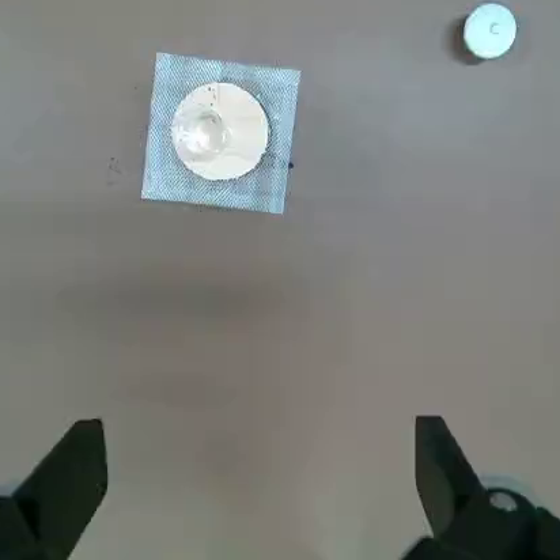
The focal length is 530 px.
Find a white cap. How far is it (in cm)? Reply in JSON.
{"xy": [490, 26], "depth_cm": 52.1}
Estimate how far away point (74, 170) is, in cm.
59.3
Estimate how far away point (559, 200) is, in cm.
58.5
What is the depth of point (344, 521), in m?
0.66
